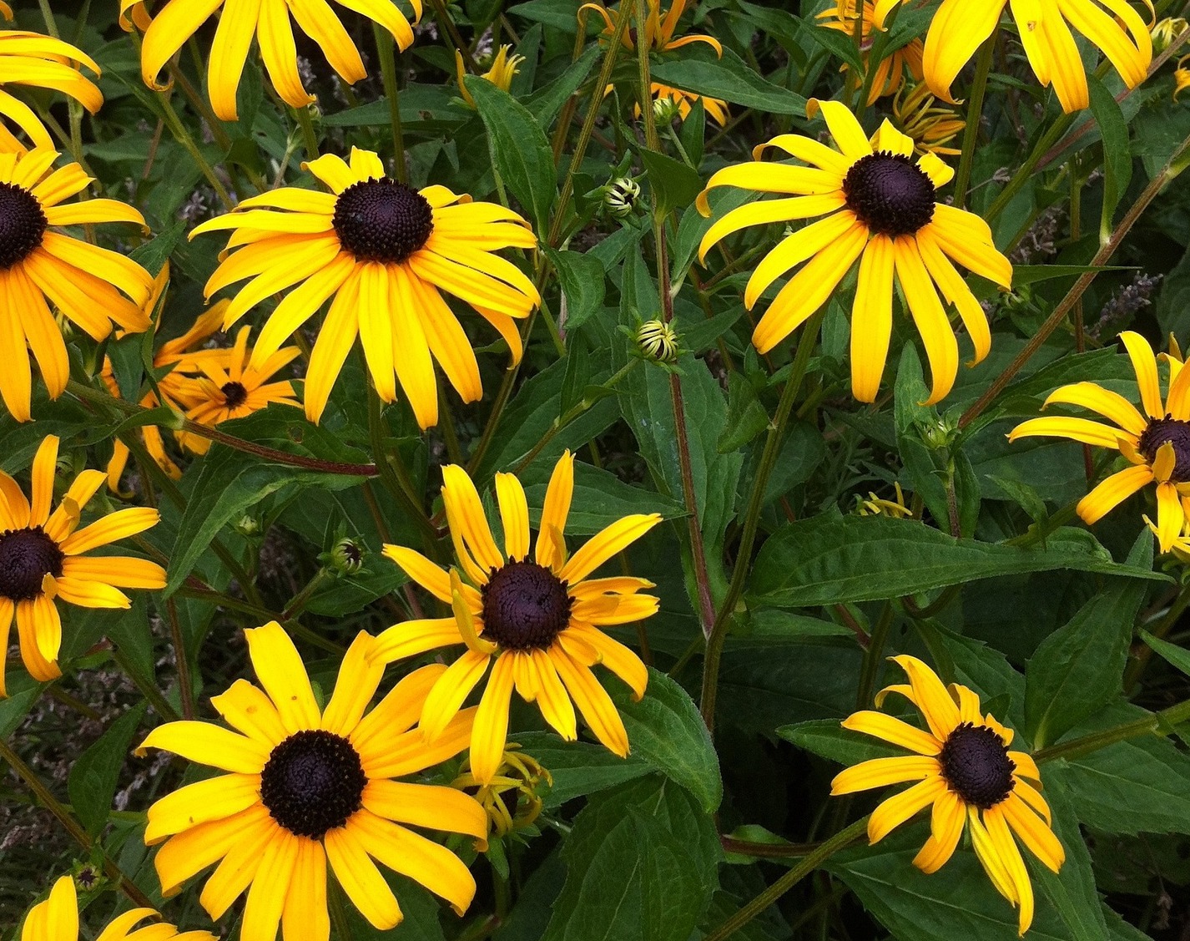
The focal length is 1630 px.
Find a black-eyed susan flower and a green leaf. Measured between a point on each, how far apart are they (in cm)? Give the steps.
Black-eyed susan flower: at (376, 276), depth ≈ 30.9 cm
Green leaf: at (899, 561), depth ≈ 31.7 cm
Offset across the image ≈ 11.4 cm
Depth offset = 31.7 - 30.9 = 0.8 cm
Distance = sqrt(offset across the image^2 + depth offset^2) = sqrt(11.4^2 + 0.8^2) = 11.4 cm
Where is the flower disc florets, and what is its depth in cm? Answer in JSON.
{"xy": [313, 782], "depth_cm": 29.1}
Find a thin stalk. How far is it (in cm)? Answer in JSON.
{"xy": [756, 518], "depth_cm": 32.6}
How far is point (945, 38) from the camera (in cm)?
32.7
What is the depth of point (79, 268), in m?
0.328
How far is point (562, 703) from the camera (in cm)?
29.3
